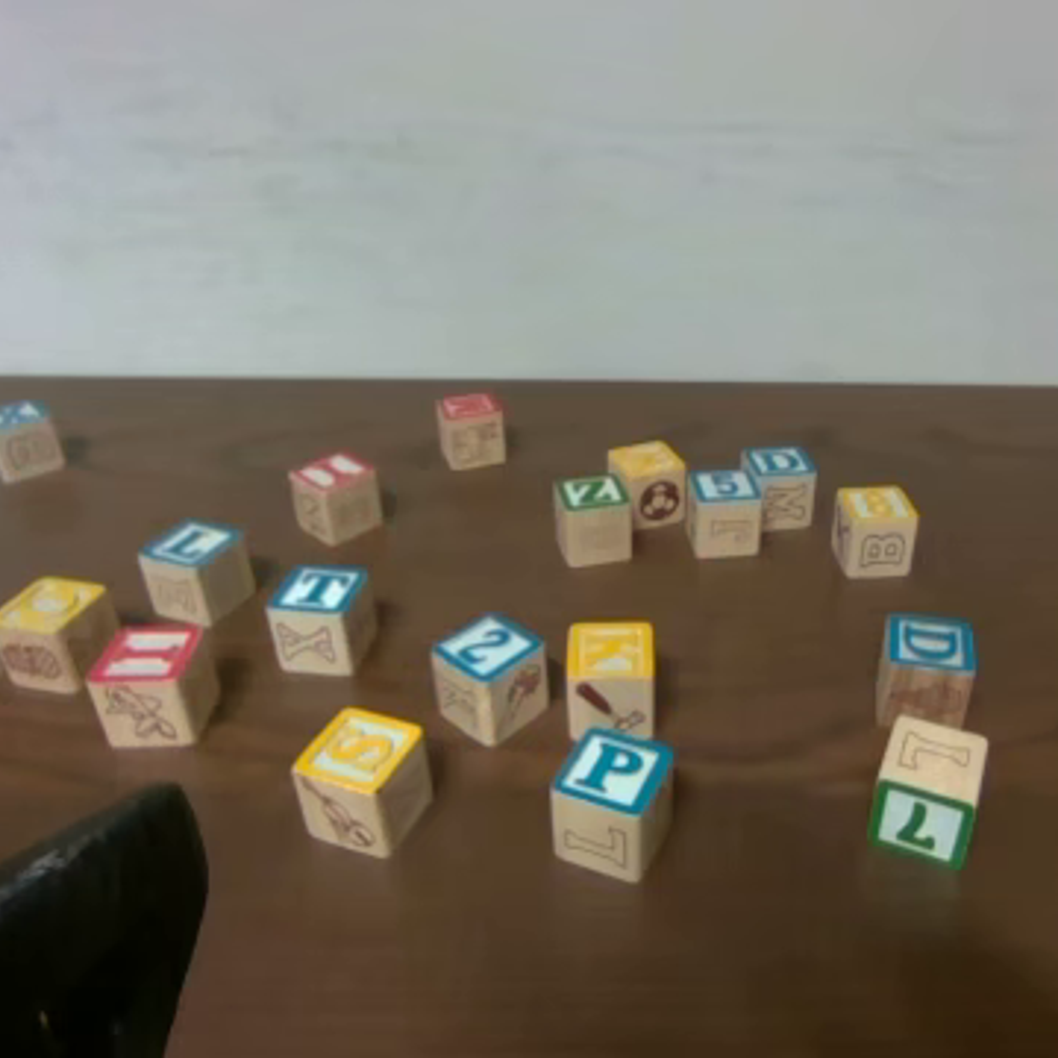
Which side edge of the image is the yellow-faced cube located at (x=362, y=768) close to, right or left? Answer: left
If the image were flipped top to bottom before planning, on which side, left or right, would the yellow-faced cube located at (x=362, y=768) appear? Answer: left
